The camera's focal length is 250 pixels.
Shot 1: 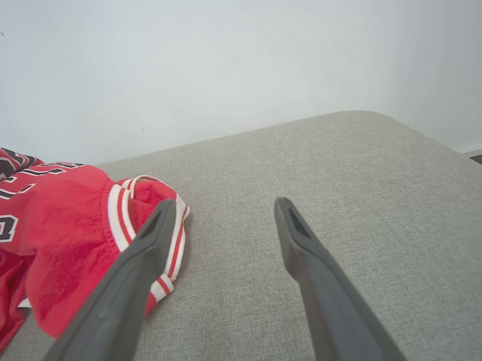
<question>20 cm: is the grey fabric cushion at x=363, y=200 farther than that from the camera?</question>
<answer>Yes</answer>
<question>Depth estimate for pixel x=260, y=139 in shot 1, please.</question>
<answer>41.1 cm</answer>
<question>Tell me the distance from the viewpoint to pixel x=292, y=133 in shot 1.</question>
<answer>40.9 cm</answer>
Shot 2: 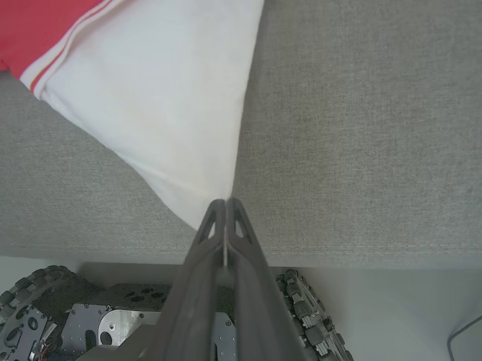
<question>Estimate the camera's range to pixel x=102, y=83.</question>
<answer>15.5 cm</answer>
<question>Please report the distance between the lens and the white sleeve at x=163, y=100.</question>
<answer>15.3 cm</answer>
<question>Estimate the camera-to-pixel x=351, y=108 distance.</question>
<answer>14.6 cm</answer>
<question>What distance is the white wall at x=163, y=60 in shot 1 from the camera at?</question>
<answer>51.4 cm</answer>
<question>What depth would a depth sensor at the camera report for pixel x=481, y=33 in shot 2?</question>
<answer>13.7 cm</answer>
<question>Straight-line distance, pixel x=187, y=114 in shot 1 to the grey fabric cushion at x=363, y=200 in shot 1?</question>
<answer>44.3 cm</answer>
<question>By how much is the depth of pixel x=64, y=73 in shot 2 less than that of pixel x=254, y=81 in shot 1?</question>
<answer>40.0 cm</answer>
